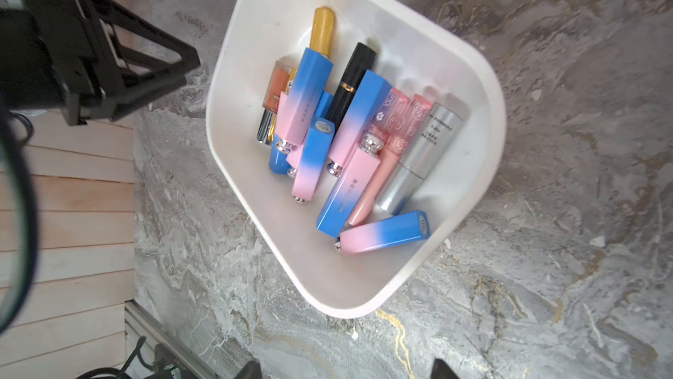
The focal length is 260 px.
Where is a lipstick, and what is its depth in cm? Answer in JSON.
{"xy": [358, 173], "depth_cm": 19.8}
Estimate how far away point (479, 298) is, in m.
0.180
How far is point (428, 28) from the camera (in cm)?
13.4
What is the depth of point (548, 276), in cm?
15.7
